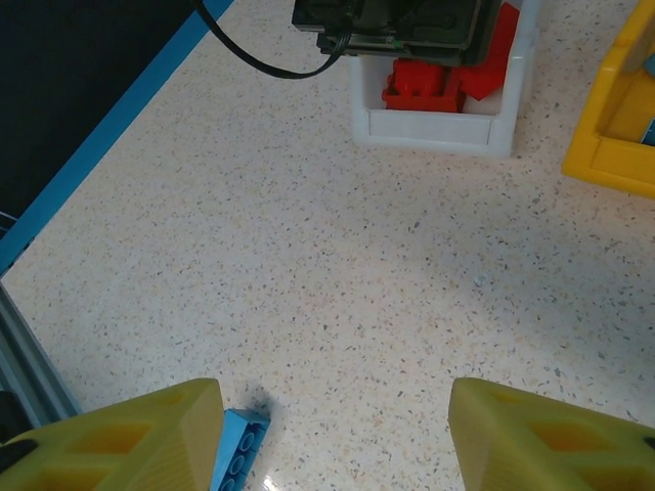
Question: Find the real distance, not the image one, between the point at (255, 128) and the point at (129, 76). Reply in plain English.
Answer: Around 0.272 metres, point to point.

Question: What is the depth value of the point at (64, 216)? Reply in plain English.
Answer: 0.478 metres, roughly.

Question: In this picture, how far from the camera is the point at (567, 373)? Reply in plain English.
Answer: 0.238 metres or so.

